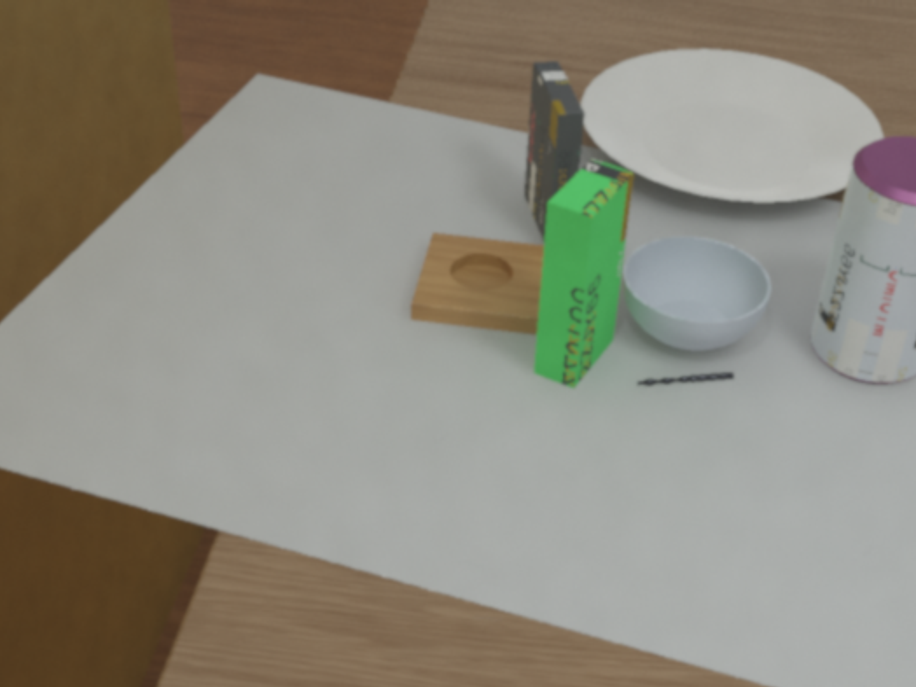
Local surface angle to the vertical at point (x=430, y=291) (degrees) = 90 degrees
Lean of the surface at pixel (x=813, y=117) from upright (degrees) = 66 degrees
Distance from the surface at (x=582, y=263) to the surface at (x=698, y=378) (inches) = 4.2in
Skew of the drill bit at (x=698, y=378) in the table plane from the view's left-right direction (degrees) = 9 degrees
